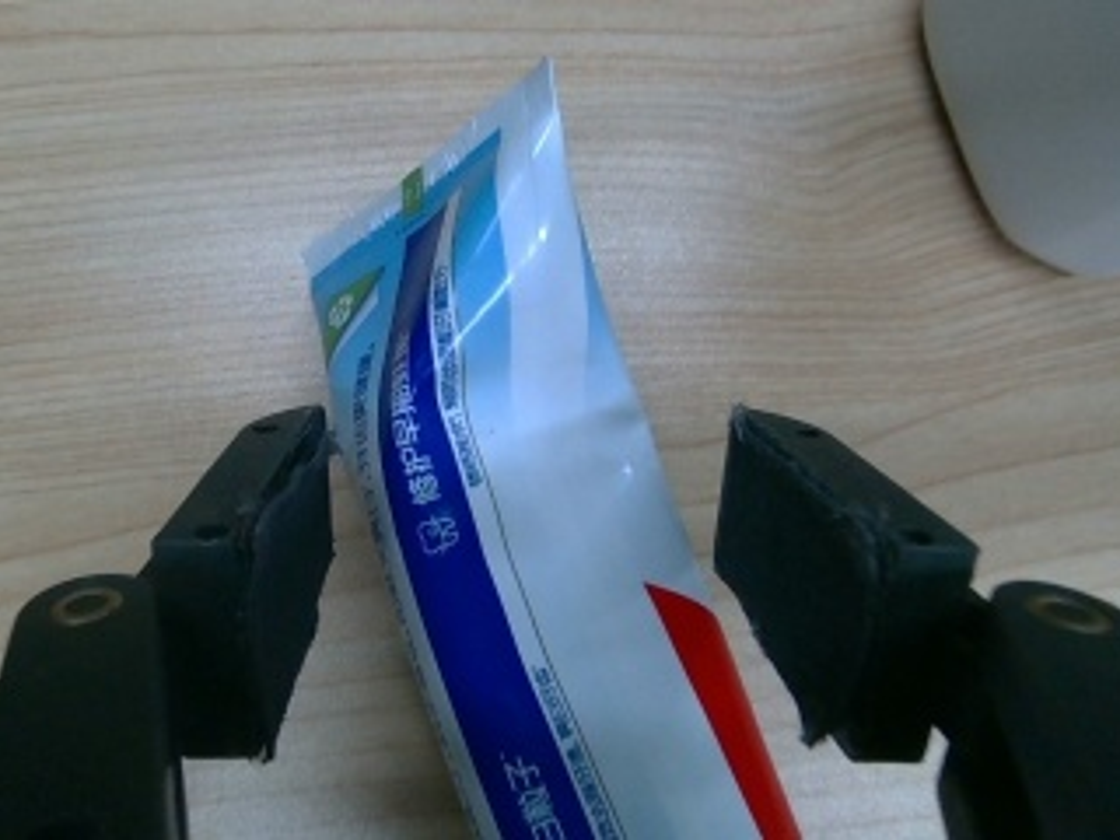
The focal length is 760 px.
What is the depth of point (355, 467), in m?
0.089
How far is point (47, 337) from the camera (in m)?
0.137
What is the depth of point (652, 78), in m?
0.143
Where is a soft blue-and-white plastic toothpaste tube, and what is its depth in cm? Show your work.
Position in the image: (495, 432)
Endpoints: (380, 542), (657, 453)
Size in pixels = sqrt((657 - 380)^2 + (542 - 453)^2) = 291 px
True size ≈ 4.2 cm
Depth = focal length * true size / size in pixels = 760 * 4.2 / 291 = 11.0 cm
